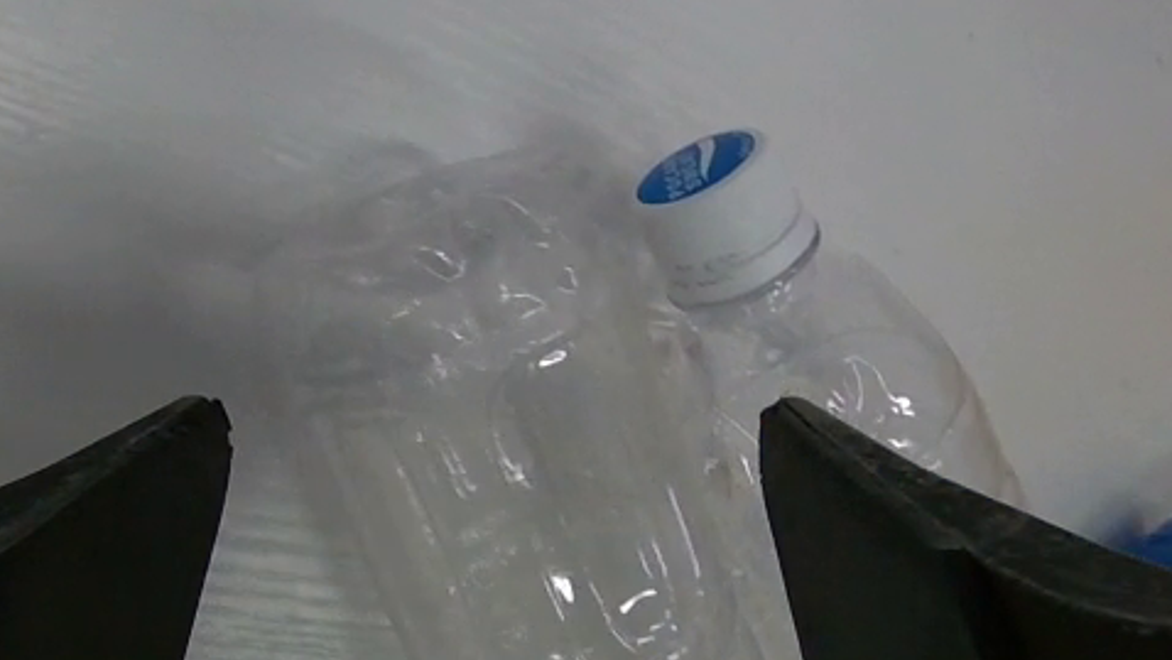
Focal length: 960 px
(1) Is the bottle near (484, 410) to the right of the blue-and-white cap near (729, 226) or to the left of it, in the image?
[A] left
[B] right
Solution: A
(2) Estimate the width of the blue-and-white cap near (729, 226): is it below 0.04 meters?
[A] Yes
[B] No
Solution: A
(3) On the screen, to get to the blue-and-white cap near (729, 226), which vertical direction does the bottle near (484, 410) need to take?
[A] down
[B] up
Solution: B
